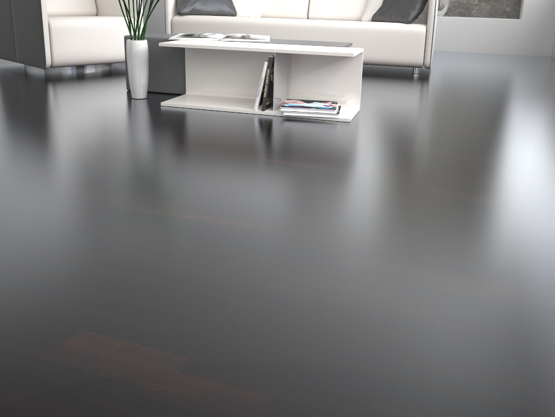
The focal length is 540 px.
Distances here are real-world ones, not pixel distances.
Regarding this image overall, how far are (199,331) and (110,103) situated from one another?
207cm

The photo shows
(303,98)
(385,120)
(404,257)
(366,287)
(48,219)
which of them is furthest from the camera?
(303,98)

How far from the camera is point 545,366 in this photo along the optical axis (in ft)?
2.85

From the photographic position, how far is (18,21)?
3.58 metres

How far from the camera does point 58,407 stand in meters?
0.77

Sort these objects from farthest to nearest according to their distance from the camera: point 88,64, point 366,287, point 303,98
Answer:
point 88,64 > point 303,98 > point 366,287

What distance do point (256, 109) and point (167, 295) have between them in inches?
64.7

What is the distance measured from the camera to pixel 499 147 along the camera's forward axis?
2088mm

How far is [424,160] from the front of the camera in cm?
189

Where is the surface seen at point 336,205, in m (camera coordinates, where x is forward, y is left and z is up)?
(1.48, -0.16, 0.01)

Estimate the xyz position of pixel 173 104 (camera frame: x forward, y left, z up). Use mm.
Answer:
(2670, 525, 519)

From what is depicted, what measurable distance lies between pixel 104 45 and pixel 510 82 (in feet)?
9.59

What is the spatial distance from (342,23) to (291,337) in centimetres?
356

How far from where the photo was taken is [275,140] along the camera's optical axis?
6.89 ft

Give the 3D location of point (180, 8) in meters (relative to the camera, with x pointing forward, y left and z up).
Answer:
(4.38, 0.82, 1.68)

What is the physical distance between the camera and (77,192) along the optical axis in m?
1.53

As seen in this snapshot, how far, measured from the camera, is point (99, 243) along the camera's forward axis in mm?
1238

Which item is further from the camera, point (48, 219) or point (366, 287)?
point (48, 219)

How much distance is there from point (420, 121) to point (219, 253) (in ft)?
5.25

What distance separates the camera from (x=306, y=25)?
4.11 metres

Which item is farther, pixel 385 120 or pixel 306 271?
pixel 385 120

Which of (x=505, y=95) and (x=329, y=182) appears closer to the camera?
(x=329, y=182)

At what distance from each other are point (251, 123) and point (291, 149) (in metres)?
0.45
